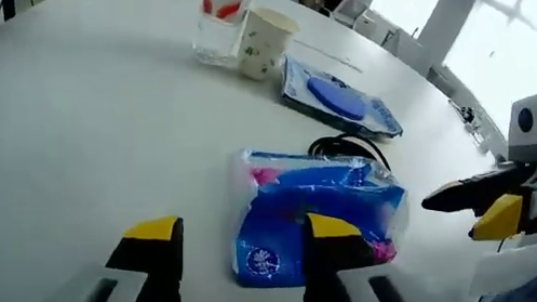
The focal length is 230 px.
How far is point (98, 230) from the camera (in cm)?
11.0
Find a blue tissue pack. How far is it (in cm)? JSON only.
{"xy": [311, 92], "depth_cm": 31.2}
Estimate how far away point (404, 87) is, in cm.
61.3
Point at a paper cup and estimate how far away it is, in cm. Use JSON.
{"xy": [268, 33], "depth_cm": 24.2}
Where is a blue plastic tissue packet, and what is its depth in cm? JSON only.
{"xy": [354, 189], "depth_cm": 14.6}
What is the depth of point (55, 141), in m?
0.137
